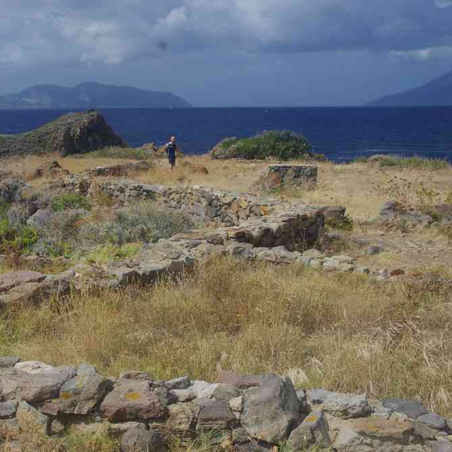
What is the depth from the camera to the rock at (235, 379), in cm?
472.0
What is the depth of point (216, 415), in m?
4.275
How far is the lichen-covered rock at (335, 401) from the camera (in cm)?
432.0
